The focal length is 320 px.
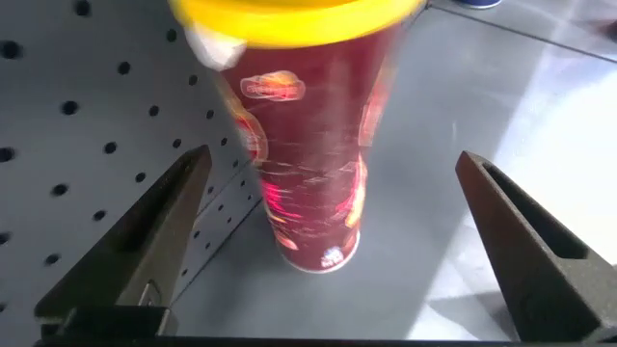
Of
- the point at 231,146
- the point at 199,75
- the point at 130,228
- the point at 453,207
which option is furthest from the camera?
the point at 453,207

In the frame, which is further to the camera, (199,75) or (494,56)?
(494,56)

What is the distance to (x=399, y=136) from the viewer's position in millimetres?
309

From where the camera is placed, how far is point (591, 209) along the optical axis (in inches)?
10.35

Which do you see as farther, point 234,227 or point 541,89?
point 541,89

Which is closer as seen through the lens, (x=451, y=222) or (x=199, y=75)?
(x=199, y=75)

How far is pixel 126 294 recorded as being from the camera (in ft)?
0.227

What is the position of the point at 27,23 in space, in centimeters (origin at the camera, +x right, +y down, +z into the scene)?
(-8.2, -4.5, 9.2)

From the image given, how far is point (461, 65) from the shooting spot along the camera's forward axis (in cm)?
36.9

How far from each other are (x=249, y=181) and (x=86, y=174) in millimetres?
123

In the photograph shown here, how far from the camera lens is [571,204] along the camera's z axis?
265mm

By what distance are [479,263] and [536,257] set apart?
0.180 m

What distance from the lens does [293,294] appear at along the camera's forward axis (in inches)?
9.02

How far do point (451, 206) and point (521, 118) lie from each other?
141 mm

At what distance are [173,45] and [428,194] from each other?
224 millimetres

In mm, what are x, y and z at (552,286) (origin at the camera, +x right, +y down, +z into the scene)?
(58, 26, 74)

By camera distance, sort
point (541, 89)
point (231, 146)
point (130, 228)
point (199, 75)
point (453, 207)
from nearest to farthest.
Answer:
point (130, 228), point (199, 75), point (231, 146), point (453, 207), point (541, 89)

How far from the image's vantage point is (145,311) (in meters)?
0.064

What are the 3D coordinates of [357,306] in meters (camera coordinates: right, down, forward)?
(0.035, 0.091, 0.223)

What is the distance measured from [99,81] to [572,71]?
0.464m

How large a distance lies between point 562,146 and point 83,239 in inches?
15.14

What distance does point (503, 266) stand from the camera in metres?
0.094

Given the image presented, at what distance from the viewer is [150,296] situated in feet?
0.259
